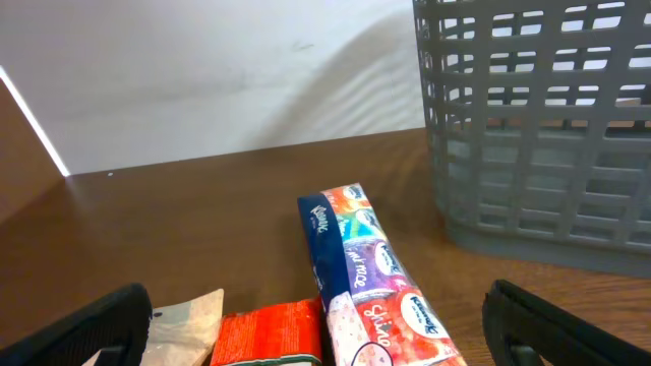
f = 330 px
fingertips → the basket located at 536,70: 198 mm
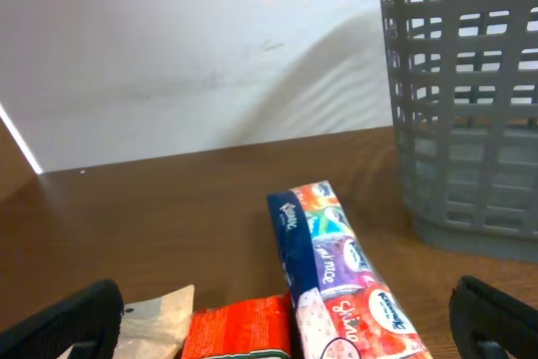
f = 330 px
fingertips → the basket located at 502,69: 198 mm
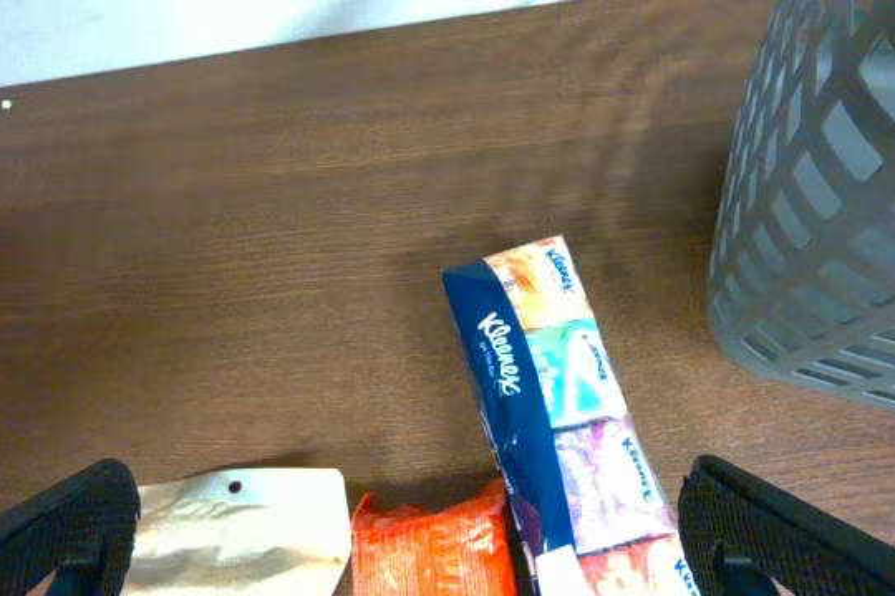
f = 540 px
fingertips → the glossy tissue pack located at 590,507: 177 mm
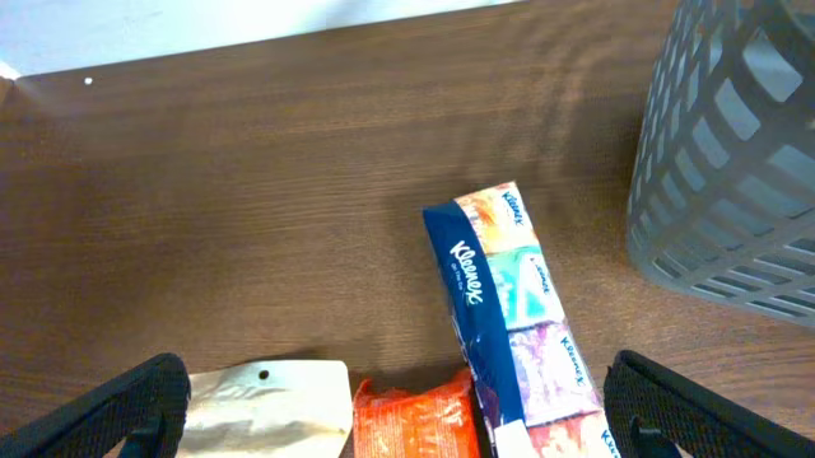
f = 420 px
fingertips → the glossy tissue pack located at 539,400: 177 mm
